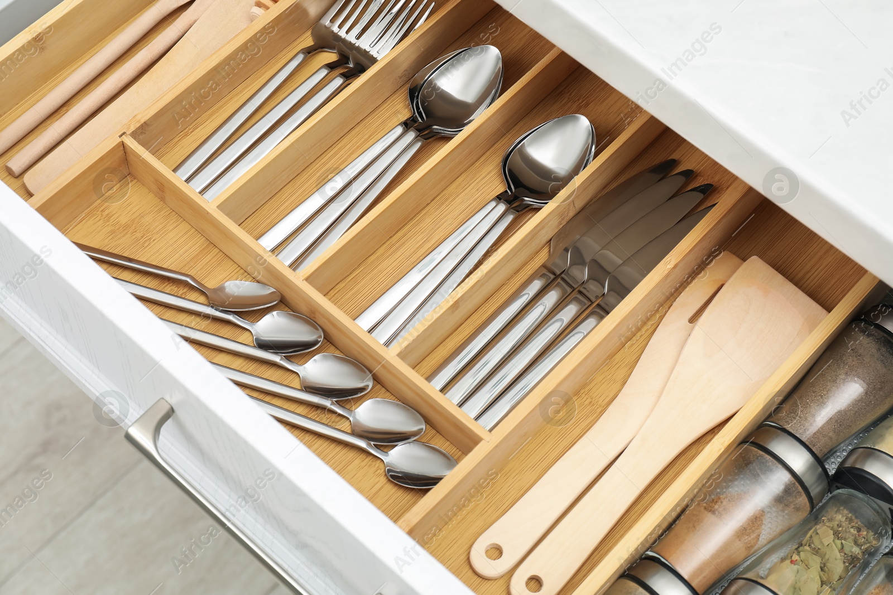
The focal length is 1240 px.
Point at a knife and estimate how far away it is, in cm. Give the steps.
Pixel: (576, 276)
Opposite edges: (453, 401), (690, 169)
Span in pixels = √((690 − 453)² + (401 − 169)²) = 332 px
True span ≈ 19.9 cm
Depth = focal length × true span / span in pixels = 1240 × 19.9 / 332 = 74.3 cm
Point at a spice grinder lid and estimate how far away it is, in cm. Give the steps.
Pixel: (793, 459)
Opposite edges: (760, 425), (827, 492)
Span in pixels = √((827 − 760)² + (492 − 425)²) = 95 px
True span ≈ 5.1 cm
Depth = focal length × true span / span in pixels = 1240 × 5.1 / 95 = 66.6 cm
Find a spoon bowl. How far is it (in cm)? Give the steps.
Pixel: (455, 90)
Opposite edges: (413, 126), (498, 52)
Span in pixels = √((498 − 413)² + (126 − 52)²) = 113 px
True span ≈ 7.2 cm
Depth = focal length × true span / span in pixels = 1240 × 7.2 / 113 = 79.0 cm
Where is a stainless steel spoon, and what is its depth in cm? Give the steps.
Pixel: (428, 120)
Opposite edges: (281, 258), (498, 51)
Span in pixels = √((498 − 281)² + (258 − 51)²) = 300 px
True span ≈ 19.0 cm
Depth = focal length × true span / span in pixels = 1240 × 19.0 / 300 = 78.5 cm
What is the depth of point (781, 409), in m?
0.690
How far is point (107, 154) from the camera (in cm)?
72.9
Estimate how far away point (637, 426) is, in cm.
70.4
